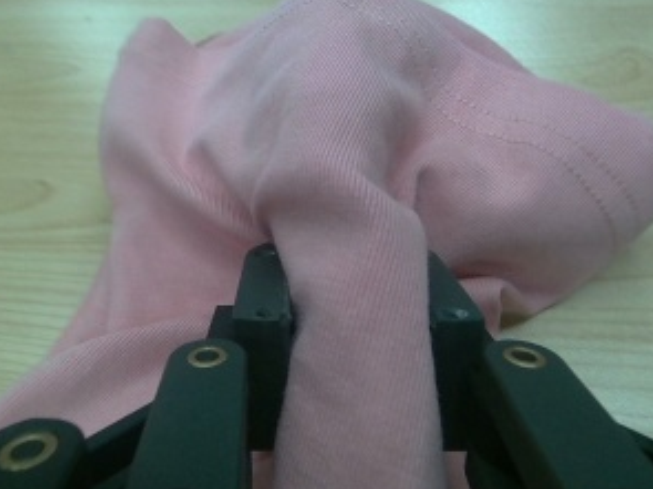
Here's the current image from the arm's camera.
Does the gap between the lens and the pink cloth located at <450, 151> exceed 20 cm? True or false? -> False.
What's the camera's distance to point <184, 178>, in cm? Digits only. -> 11.0
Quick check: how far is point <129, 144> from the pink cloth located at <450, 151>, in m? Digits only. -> 0.080
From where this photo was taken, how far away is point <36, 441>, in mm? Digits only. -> 56
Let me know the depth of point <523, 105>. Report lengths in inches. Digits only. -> 4.1
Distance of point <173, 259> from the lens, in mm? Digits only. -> 113
